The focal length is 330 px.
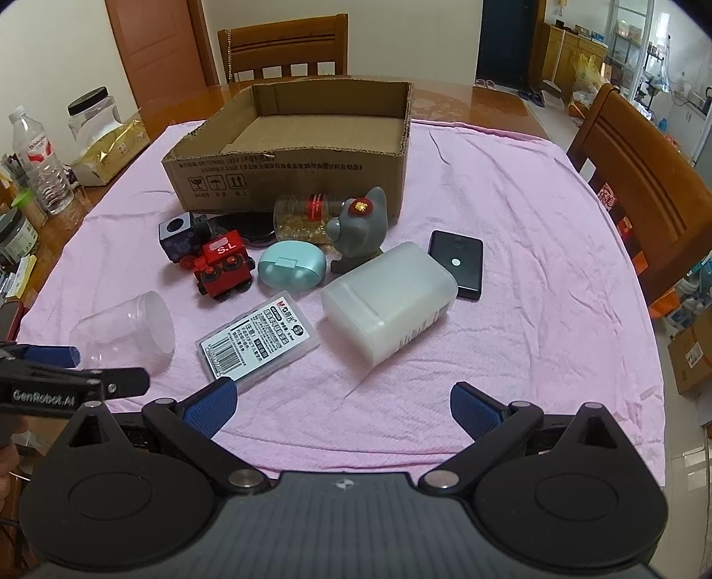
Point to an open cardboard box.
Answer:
[285, 173]

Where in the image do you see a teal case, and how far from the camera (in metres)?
(292,265), 0.267 metres

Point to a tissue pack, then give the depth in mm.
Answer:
(111, 153), 412 mm

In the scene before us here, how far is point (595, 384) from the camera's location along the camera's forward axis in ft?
0.69

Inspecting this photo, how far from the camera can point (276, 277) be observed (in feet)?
0.88

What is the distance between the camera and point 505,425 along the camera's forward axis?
2.97 inches

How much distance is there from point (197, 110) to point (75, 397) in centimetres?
66.6

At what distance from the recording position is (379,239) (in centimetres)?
24.5

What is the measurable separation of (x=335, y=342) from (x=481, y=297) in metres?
0.13

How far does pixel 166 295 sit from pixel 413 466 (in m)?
0.26

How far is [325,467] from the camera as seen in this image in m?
0.20

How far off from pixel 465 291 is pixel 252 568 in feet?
0.85

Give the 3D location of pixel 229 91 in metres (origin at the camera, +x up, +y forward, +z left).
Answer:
(0.485, 0.604, 0.263)

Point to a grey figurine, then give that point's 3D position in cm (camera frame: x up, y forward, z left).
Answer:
(358,227), at (5.4, 22.3, -0.9)

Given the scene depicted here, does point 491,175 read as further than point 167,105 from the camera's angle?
No

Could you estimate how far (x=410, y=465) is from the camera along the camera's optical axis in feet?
0.64

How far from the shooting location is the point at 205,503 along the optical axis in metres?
0.05

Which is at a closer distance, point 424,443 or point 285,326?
point 424,443

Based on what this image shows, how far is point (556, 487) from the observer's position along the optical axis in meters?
0.05

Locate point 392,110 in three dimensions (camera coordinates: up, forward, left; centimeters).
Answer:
(29.4, 43.3, -7.0)

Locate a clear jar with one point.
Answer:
(129, 334)

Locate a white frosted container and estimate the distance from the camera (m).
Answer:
(392, 303), 0.218 m

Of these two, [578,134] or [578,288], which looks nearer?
[578,288]
